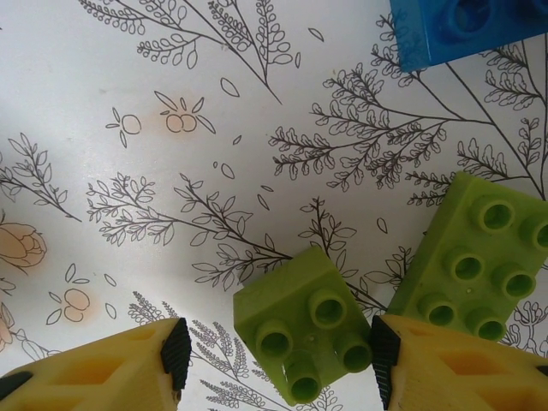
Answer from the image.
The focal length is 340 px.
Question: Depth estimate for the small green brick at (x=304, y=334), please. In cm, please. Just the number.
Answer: 9.4

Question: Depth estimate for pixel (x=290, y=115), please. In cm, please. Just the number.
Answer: 9.5

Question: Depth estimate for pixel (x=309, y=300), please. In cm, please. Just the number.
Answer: 9.0

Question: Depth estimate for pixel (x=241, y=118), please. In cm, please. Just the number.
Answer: 9.5

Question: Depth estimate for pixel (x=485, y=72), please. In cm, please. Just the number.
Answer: 9.0

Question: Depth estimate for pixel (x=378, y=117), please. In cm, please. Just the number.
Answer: 9.4

